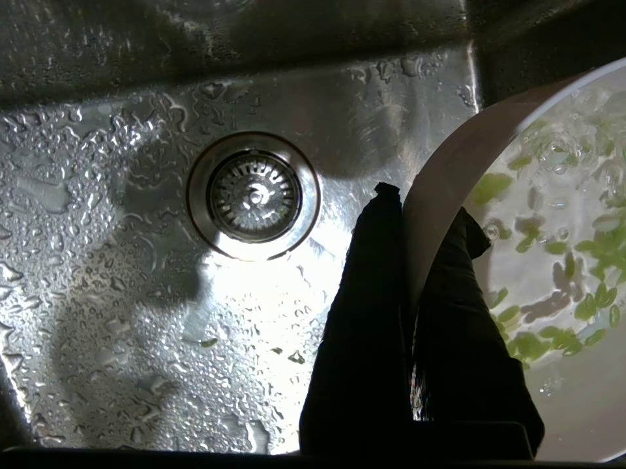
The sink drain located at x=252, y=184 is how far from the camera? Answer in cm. 37.9 cm
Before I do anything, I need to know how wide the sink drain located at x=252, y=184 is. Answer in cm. 11.3 cm
